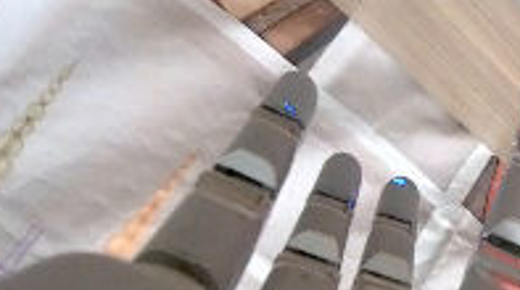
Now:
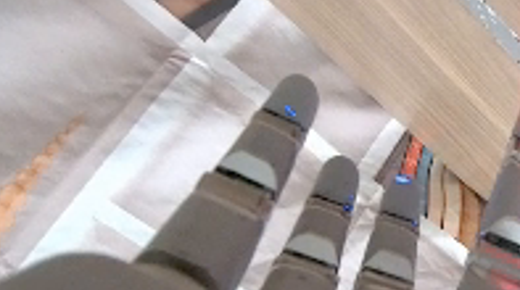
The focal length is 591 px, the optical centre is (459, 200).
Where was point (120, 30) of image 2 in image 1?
[230, 68]
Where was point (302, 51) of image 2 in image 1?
[395, 81]
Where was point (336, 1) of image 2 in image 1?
[436, 42]
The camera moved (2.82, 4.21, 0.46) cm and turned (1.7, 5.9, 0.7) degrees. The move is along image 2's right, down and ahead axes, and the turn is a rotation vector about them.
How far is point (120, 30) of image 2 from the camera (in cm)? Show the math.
Match in image 1: (230, 68)
Lens distortion: small, but non-square pixels can throw off triangulation
Depth by eye ≈ 49.6 cm
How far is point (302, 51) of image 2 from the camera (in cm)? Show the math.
Match in image 1: (395, 81)
Lens distortion: small, but non-square pixels can throw off triangulation
Depth by eye ≈ 56.5 cm
